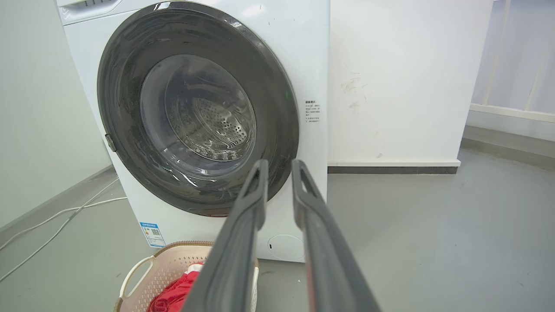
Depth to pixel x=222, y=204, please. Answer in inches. 21.2 inches
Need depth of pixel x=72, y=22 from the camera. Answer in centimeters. 45.3 centimeters
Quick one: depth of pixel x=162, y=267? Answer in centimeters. 57.9 centimeters
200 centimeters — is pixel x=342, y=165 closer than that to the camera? yes
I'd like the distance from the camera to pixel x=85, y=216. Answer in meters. 1.000 meters
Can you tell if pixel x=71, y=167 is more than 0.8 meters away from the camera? yes
